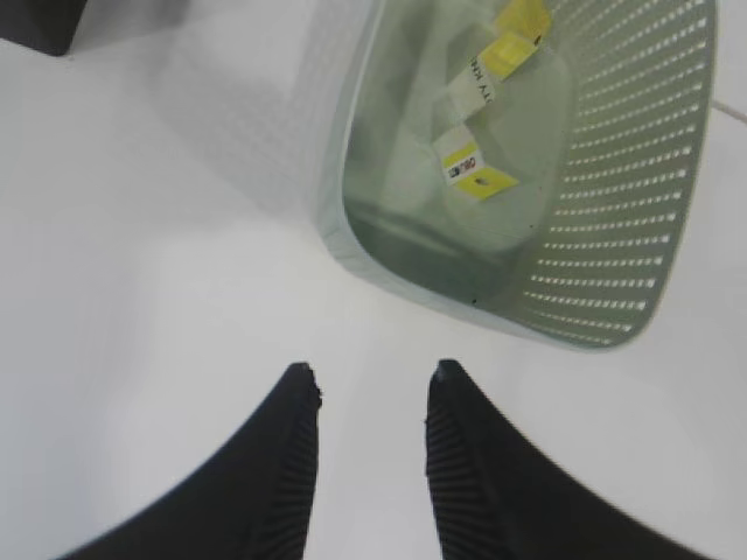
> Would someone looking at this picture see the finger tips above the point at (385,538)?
Yes.
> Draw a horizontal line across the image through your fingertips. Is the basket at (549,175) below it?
No.
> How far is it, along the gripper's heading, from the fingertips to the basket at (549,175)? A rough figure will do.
The basket at (549,175) is 21 cm ahead.
